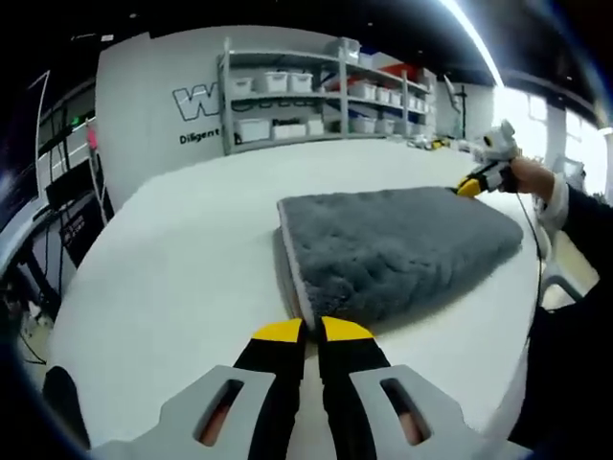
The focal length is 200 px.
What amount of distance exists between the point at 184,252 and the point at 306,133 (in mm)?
2767

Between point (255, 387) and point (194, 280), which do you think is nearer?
point (255, 387)

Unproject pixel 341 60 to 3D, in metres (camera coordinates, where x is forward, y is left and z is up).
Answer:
(1.984, -0.412, 2.235)

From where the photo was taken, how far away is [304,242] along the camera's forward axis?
173 millimetres

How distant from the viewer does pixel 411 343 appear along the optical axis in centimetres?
11.3

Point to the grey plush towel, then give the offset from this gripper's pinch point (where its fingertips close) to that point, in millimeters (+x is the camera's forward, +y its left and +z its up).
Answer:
[393,244], offset (33, -71, 38)

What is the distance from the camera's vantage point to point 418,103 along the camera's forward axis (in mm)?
3214

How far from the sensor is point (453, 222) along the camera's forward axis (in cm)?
18.8

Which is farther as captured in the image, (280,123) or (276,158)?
(280,123)

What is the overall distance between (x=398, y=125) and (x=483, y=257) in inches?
156.35

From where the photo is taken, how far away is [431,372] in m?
0.09

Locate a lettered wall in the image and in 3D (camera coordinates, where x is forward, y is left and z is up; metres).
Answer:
(201, 101), at (1.962, 1.408, 1.658)

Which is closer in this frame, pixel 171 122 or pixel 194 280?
pixel 194 280

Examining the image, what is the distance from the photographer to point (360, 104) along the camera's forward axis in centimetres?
320.2

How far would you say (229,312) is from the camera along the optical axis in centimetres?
14.6

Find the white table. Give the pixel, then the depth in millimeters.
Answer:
[163,287], 166 millimeters

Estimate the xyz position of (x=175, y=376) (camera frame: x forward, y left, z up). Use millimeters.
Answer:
(89, 94, -102)

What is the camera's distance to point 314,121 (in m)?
2.58

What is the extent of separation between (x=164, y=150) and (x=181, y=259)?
2.63 metres

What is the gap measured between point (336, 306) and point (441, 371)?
0.09m
